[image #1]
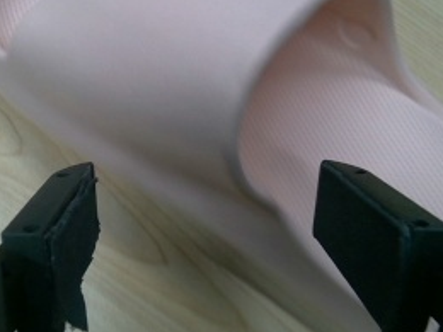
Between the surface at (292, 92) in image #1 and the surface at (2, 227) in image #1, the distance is 13.5 centimetres.
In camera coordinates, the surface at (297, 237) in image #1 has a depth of 12.8 centimetres.
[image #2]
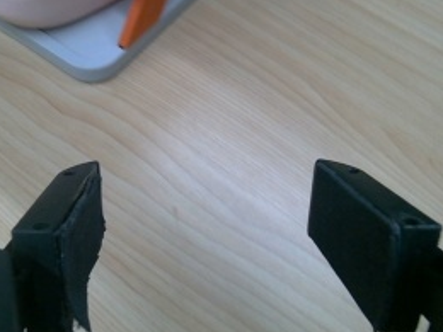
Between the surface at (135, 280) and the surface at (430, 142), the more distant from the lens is the surface at (430, 142).
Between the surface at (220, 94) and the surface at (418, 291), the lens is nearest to the surface at (418, 291).
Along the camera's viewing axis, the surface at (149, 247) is 19.9 centimetres out.
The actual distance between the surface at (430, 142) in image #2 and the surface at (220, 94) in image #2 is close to 14.5 centimetres.
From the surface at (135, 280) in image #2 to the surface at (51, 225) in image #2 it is 13.3 centimetres.
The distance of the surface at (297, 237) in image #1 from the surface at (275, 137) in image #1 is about 5.2 centimetres.
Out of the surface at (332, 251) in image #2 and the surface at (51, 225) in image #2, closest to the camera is the surface at (51, 225) in image #2.
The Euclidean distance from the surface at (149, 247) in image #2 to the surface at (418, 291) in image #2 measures 14.6 centimetres.
